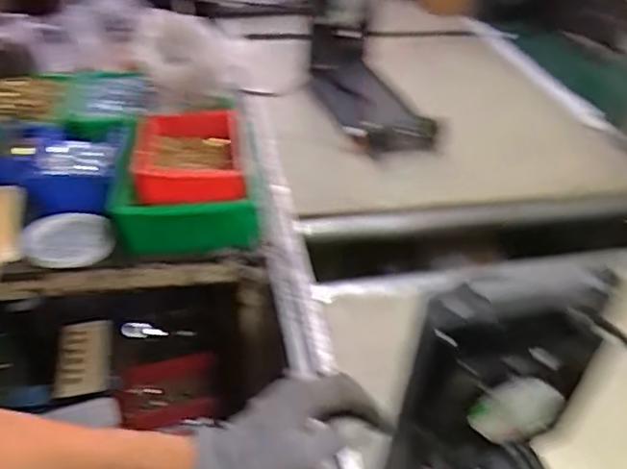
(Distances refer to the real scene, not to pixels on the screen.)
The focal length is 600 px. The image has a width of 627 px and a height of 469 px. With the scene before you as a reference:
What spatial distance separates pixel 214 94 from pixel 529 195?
1.673 ft

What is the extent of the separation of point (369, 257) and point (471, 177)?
0.739 ft

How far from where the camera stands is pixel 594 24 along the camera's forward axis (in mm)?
1755

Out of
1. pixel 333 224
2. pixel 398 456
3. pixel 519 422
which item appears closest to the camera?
pixel 519 422

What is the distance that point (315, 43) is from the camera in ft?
3.893

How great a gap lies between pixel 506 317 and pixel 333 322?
312 mm

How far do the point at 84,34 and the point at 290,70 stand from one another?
0.388m

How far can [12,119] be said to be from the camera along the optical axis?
85.9 centimetres

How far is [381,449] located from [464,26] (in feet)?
4.278

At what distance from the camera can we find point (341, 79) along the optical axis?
119.2 cm

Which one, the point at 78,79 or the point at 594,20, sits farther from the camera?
the point at 594,20

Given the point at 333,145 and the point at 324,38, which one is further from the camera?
the point at 324,38

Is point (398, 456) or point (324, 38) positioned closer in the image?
point (398, 456)

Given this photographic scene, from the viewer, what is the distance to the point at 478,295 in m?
0.383

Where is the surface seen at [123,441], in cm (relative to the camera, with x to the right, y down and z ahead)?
(-13.9, 15.2, 43.8)

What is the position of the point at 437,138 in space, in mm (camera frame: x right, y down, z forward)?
(212, -164, 1025)

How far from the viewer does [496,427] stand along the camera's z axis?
432 millimetres

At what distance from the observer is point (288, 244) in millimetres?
801

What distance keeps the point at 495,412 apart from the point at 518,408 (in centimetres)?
1.6

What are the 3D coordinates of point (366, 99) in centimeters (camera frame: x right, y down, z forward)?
(10.7, -27.0, 119.3)

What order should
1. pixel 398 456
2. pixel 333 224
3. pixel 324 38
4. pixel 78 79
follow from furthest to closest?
pixel 324 38
pixel 78 79
pixel 333 224
pixel 398 456

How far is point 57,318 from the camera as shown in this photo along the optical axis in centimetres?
108.3

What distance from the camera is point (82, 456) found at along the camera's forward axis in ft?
1.409
